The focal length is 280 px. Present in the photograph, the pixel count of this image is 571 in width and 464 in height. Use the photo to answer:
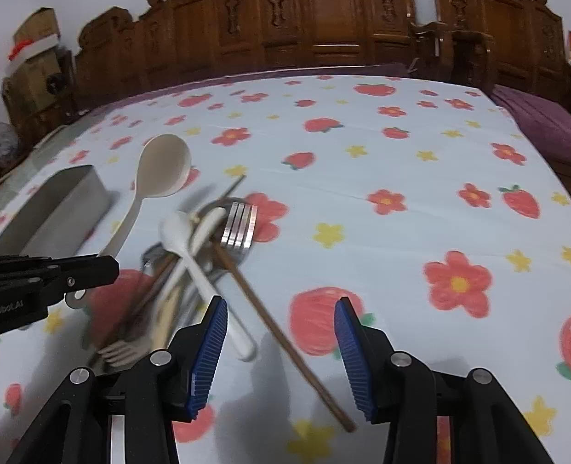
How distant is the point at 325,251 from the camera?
21.0 cm

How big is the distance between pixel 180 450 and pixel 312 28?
1.34 m

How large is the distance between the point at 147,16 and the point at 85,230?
5.110 ft

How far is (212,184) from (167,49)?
1398mm

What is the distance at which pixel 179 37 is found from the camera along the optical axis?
113.9cm

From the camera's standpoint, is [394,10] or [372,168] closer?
[372,168]

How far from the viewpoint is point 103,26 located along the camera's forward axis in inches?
45.43

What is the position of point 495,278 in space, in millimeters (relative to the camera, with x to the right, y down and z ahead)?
(157, 34, 166)

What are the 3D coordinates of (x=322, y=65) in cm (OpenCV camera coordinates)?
(16.4, -72.0, 106.8)

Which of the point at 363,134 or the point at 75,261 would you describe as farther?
the point at 363,134

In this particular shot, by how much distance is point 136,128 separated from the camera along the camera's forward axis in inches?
20.13

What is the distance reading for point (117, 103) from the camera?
1.36m

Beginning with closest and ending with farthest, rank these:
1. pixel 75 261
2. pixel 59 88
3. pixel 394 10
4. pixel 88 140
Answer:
pixel 75 261
pixel 88 140
pixel 394 10
pixel 59 88

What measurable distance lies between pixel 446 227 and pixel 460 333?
0.311 feet

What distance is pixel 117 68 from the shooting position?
1.31 m

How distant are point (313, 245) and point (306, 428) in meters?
0.13

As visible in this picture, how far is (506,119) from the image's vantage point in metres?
0.35

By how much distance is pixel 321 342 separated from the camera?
0.525 ft

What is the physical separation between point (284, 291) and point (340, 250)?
53 millimetres

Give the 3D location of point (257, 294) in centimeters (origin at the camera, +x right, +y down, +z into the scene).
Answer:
(-1.9, 4.3, 19.1)

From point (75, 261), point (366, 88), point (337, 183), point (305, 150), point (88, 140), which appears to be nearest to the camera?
point (75, 261)

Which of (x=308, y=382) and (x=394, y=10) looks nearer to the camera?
(x=308, y=382)

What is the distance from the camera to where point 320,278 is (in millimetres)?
193
